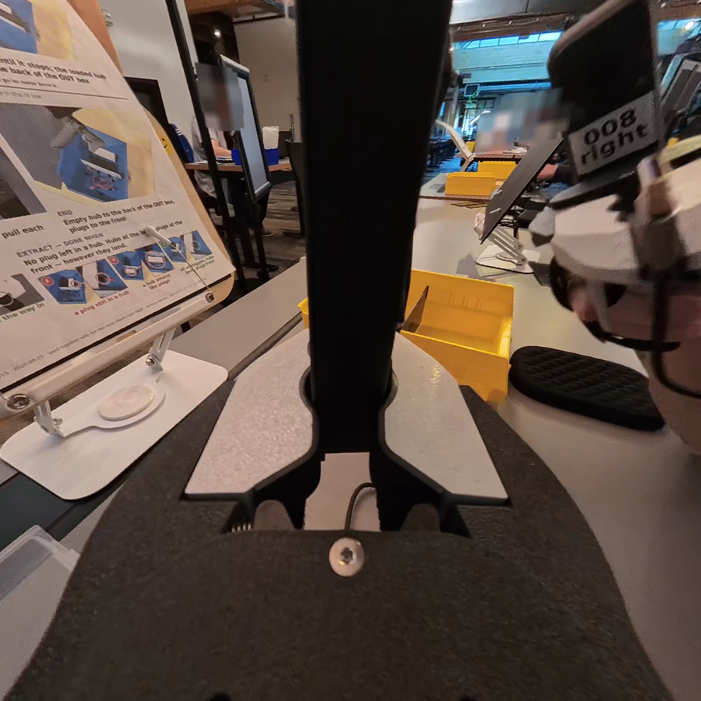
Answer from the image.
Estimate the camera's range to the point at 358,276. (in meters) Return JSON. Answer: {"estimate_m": 0.062}
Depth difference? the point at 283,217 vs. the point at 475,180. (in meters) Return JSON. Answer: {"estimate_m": 2.501}
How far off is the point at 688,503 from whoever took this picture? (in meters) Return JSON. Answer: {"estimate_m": 0.299}
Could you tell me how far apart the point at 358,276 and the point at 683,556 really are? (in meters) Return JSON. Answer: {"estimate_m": 0.407}
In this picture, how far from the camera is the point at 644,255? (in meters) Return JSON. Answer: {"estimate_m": 0.098}
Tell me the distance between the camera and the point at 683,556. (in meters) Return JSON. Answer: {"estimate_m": 0.261}
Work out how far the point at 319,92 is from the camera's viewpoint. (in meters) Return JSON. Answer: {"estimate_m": 0.045}
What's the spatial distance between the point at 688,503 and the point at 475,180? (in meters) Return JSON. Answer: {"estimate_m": 1.905}
